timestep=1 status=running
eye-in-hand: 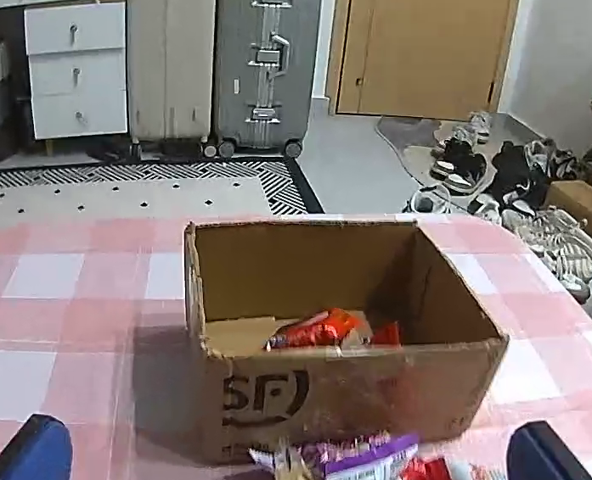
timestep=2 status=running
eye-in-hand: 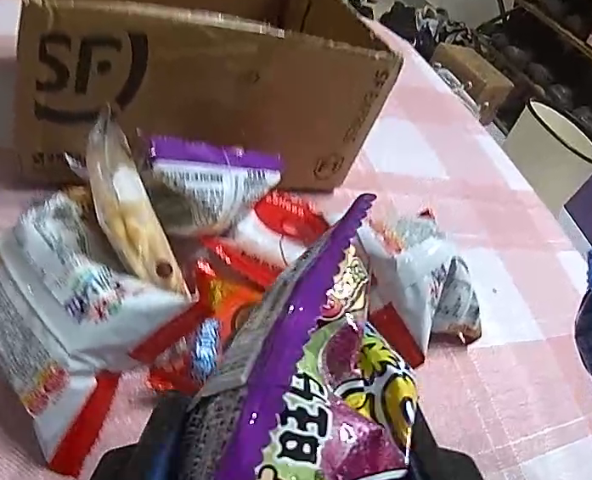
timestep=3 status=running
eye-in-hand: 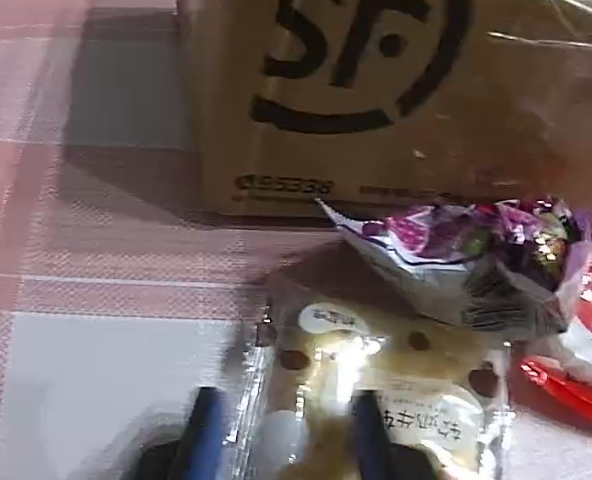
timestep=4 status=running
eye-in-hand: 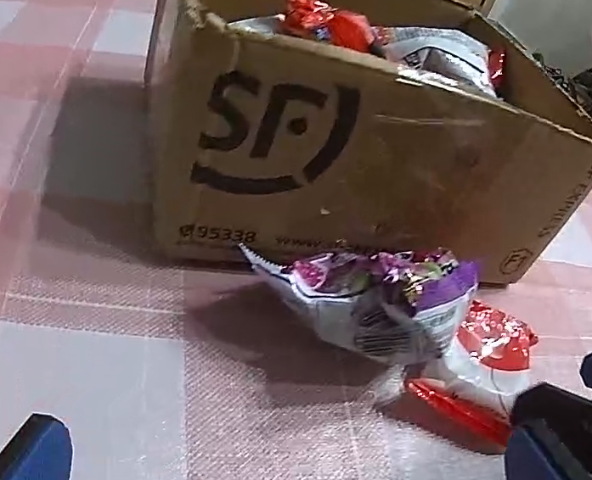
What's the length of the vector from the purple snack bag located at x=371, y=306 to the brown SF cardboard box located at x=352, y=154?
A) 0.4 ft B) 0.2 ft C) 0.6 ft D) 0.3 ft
B)

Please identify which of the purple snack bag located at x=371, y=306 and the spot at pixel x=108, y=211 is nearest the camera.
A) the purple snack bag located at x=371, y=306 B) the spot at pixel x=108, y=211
A)

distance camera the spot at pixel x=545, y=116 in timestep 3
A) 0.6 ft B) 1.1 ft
A)

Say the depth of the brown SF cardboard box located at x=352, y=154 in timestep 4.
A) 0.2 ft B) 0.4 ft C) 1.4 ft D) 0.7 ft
D)

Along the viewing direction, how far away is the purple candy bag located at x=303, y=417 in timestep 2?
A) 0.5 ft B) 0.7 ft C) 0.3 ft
C)

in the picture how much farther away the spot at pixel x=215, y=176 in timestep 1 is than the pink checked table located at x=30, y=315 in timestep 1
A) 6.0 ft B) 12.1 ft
A)

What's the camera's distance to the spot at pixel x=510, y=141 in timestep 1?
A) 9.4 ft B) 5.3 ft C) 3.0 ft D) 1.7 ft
A)

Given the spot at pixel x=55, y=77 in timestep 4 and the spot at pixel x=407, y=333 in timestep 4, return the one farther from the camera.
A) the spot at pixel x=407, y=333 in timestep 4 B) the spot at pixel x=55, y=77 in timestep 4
B)

